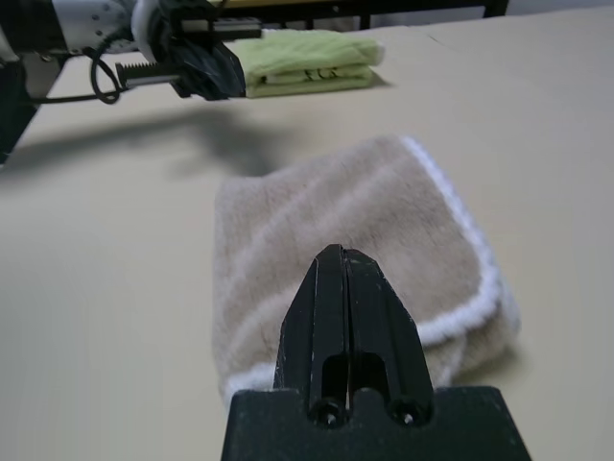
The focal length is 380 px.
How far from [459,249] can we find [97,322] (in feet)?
0.625

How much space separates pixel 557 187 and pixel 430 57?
38.3 centimetres

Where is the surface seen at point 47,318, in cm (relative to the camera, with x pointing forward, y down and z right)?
(20.2, 4.6, -13.8)

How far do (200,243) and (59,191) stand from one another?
0.457ft

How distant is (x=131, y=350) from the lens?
18.8cm

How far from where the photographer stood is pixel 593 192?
30.8cm

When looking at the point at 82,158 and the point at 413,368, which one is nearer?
the point at 413,368

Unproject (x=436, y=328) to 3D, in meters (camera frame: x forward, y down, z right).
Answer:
(0.160, 0.041, 0.057)

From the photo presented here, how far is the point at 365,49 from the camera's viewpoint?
45.9 centimetres

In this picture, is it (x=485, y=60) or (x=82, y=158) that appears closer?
(x=82, y=158)

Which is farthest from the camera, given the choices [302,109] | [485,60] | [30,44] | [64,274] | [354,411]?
[485,60]

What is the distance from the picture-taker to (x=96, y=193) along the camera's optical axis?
29.5 cm

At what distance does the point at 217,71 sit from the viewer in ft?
0.970

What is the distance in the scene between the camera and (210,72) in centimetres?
29.4

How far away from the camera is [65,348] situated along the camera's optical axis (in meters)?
0.189

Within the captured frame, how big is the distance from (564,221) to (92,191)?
0.362 m

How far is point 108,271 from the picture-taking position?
0.231m
